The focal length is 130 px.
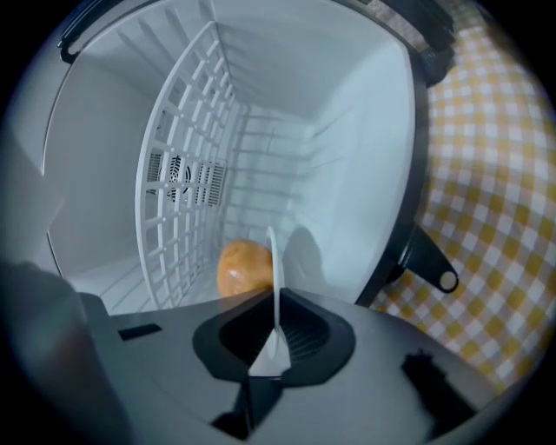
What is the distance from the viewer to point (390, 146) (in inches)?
2.49

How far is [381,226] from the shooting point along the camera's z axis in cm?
7.1

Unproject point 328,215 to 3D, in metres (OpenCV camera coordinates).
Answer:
(0.051, -0.006, 0.129)

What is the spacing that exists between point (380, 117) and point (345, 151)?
0.154 feet

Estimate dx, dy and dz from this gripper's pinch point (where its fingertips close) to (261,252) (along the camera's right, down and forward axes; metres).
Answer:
(-0.010, -0.024, 0.014)

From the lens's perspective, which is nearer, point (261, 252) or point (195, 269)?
point (261, 252)

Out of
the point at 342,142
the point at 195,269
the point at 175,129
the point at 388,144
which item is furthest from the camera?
the point at 195,269

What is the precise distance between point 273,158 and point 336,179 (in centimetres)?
15.0

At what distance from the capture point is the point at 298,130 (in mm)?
224

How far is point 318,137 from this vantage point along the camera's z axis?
191mm

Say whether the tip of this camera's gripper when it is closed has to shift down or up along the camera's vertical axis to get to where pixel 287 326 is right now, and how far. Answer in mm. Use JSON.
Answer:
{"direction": "down", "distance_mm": 33}

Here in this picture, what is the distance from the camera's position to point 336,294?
0.098 metres

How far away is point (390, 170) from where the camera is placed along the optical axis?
0.065m

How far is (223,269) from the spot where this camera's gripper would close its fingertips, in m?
0.048

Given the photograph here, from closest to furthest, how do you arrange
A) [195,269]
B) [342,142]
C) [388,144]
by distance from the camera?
[388,144], [342,142], [195,269]

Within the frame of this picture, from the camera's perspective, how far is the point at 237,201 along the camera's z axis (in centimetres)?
24.6

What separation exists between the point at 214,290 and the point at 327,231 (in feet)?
0.705

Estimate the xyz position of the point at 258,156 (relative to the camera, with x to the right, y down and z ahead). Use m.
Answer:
(-0.039, -0.121, 0.230)

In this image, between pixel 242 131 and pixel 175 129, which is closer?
pixel 175 129

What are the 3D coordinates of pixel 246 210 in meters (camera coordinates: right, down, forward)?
(-0.064, -0.021, 0.252)

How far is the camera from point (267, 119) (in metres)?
0.213

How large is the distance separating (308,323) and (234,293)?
7.2 cm

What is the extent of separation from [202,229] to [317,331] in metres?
0.230

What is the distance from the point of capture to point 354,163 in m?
0.097

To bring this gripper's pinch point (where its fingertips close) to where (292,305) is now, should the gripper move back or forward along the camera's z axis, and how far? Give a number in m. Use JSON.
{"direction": "back", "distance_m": 0.023}

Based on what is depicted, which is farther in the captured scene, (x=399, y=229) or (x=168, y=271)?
(x=168, y=271)

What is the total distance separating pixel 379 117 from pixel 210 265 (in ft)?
1.099
